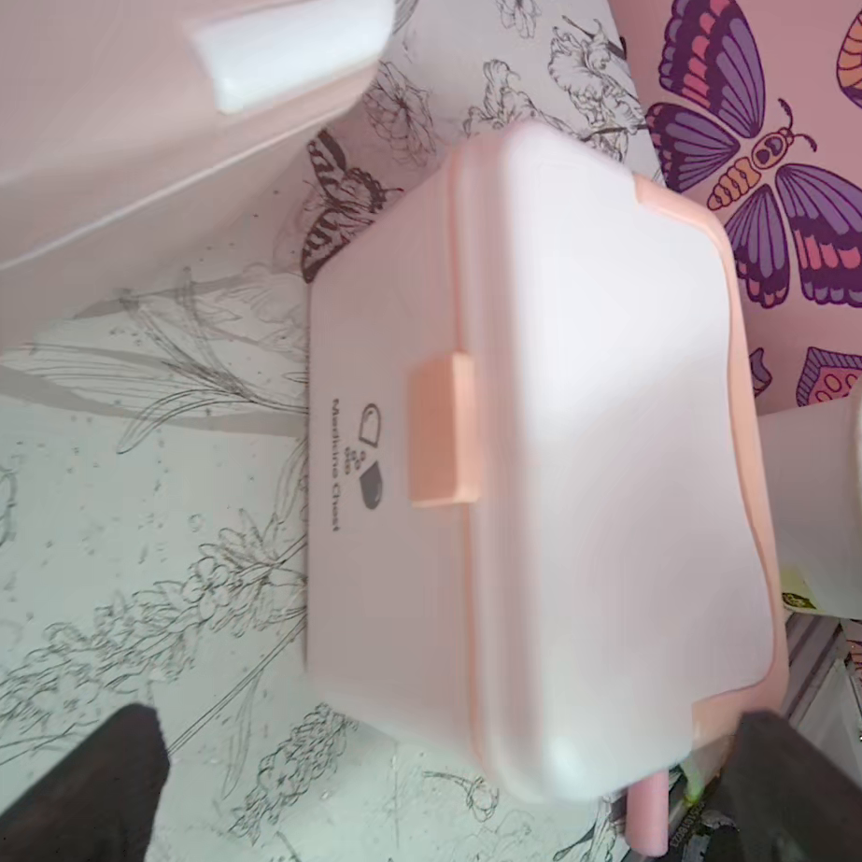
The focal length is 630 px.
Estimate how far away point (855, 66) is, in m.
0.496
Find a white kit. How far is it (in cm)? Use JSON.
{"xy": [602, 471], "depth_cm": 21.1}
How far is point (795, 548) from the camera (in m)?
0.410
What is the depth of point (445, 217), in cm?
21.7
